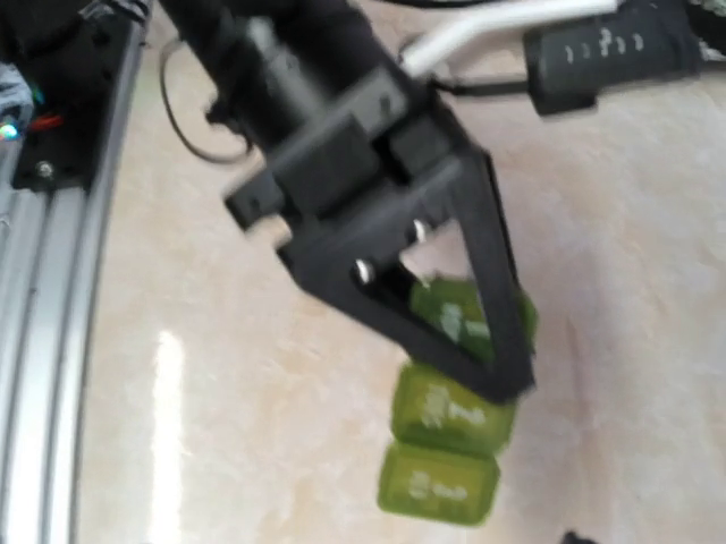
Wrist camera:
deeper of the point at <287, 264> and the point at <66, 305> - The point at <66, 305>
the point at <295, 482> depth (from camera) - 302 millimetres
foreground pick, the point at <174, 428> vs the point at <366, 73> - The point at <366, 73>
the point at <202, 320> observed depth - 349 millimetres
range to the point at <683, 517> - 283 millimetres
